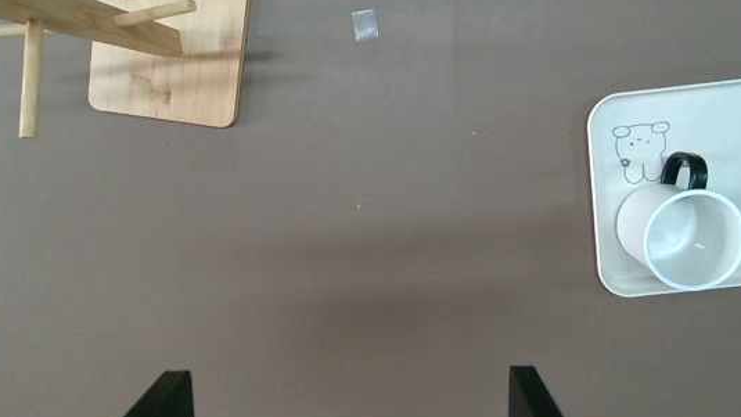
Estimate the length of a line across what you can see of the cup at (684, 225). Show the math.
Physical size ≈ 11.1 cm
Edges: (646, 185), (730, 273)
Size in pixels = √((730 − 646)² + (273 − 185)²) = 122 px
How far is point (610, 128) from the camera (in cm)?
56.3
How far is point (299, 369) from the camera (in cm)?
60.8
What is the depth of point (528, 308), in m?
0.589
